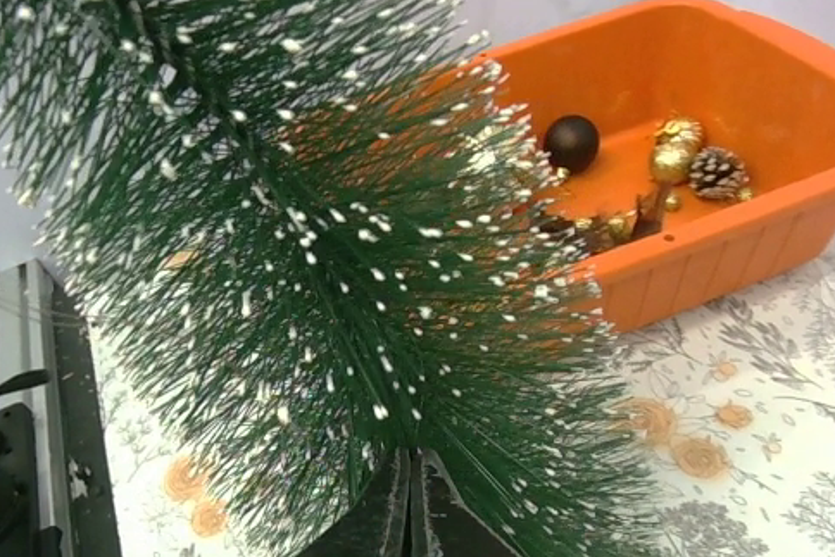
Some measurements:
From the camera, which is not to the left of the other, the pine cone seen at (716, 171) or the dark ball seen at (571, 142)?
The pine cone.

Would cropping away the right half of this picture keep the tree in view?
Yes.

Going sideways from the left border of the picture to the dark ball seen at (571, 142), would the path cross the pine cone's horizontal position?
No.

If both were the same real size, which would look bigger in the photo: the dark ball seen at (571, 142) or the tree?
The tree.

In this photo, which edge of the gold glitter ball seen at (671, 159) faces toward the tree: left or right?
Left.

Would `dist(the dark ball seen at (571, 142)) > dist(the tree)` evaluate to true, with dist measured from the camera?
Yes.

